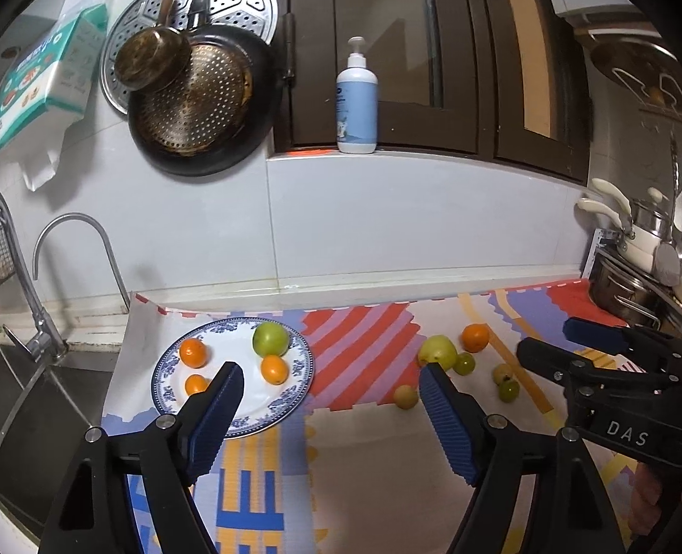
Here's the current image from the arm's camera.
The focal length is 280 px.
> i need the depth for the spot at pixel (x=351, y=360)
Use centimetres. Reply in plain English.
From the lens, the spot at pixel (x=351, y=360) is about 35.3 centimetres away.
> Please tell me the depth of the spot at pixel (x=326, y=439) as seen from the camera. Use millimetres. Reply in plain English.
Measured from the camera, the spot at pixel (x=326, y=439) is 248 millimetres away.
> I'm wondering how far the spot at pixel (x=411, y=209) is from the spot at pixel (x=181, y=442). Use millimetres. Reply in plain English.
Taking depth into account, the spot at pixel (x=181, y=442) and the spot at pixel (x=411, y=209) are 414 millimetres apart.
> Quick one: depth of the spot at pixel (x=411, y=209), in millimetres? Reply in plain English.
From the lens, the spot at pixel (x=411, y=209) is about 412 millimetres away.
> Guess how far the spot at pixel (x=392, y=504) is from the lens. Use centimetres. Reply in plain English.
From the lens, the spot at pixel (x=392, y=504) is about 18.1 centimetres away.
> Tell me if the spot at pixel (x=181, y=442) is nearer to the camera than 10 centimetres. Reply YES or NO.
YES.
